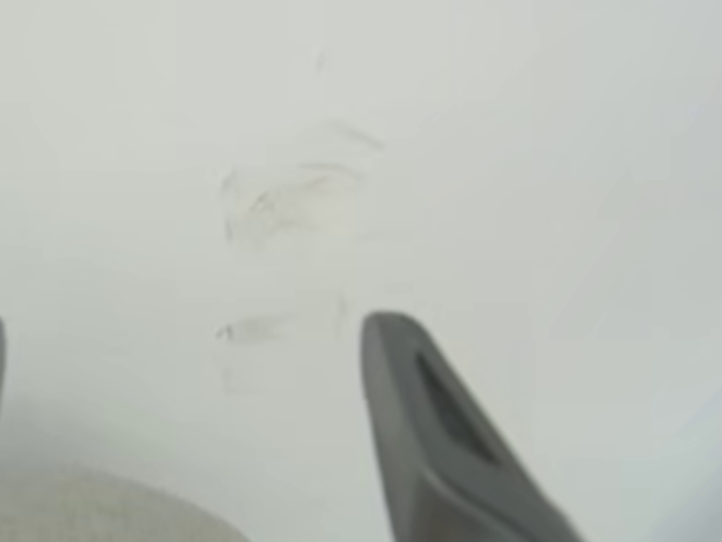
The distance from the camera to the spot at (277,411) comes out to 61 cm.
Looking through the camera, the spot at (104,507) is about 43 cm away.
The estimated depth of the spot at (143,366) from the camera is 56 cm.
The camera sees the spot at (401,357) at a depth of 10 cm.
